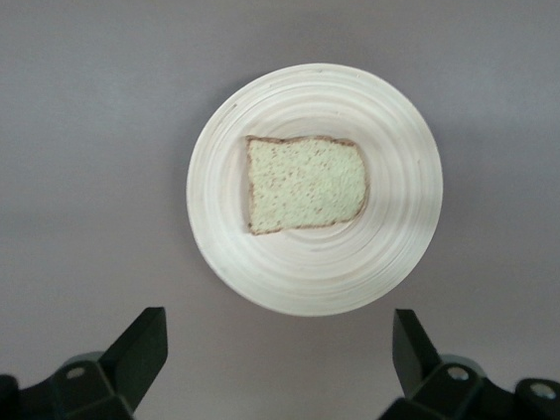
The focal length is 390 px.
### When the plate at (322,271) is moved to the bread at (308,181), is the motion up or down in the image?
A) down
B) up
B

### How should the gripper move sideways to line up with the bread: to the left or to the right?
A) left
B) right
B

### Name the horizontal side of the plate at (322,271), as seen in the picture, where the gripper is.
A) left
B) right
A

